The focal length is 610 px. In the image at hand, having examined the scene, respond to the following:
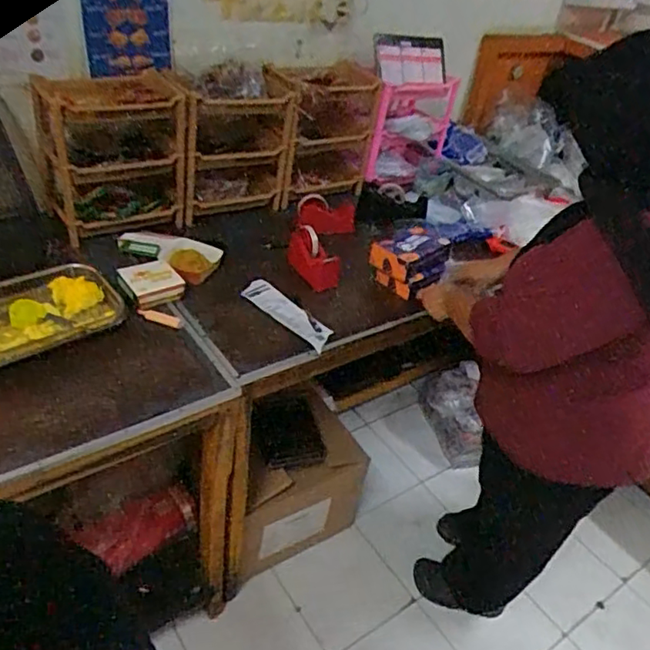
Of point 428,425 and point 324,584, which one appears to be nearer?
point 324,584

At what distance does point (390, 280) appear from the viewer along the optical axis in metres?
1.444

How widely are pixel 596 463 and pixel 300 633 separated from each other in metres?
0.894

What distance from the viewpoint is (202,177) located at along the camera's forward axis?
5.107 feet

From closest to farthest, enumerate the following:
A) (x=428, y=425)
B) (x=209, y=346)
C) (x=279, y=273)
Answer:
(x=209, y=346) → (x=279, y=273) → (x=428, y=425)

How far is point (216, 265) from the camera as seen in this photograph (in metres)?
1.367

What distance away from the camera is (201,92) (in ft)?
4.489

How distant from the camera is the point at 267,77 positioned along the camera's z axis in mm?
1410

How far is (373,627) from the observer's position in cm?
166.2

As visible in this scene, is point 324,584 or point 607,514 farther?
point 607,514

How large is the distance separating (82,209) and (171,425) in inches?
24.17

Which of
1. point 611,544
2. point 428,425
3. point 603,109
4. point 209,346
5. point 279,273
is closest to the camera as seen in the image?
point 603,109

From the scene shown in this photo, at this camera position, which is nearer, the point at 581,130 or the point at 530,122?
the point at 581,130

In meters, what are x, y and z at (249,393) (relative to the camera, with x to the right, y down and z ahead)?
(-0.148, 0.133, 1.181)

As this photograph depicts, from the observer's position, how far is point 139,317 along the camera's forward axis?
124.4 cm

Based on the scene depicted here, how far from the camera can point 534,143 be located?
2.222 metres

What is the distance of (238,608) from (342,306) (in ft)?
2.859

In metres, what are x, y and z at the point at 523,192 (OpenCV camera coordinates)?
(0.602, -0.401, 1.837)

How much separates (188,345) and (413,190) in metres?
0.886

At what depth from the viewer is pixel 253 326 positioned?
4.375ft

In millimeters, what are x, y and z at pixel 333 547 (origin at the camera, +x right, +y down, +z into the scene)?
(24, 656, 1782)

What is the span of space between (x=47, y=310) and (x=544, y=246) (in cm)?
98.7

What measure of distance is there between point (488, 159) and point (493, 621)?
4.851ft
